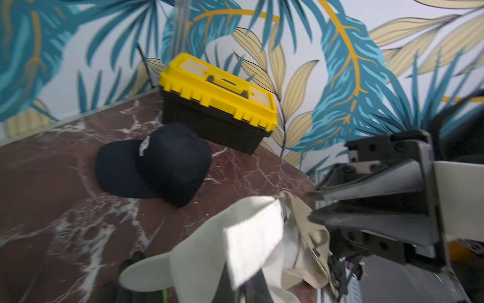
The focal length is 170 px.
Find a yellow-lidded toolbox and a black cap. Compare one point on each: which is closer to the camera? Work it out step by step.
Yellow-lidded toolbox: pixel (227, 109), depth ≈ 49.4 cm
Black cap: pixel (158, 166), depth ≈ 35.5 cm
Compare the depths: 35.5 < 49.4
Closer: black cap
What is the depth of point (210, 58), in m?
0.668
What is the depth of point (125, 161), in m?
0.384
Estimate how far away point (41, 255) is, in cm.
25.6
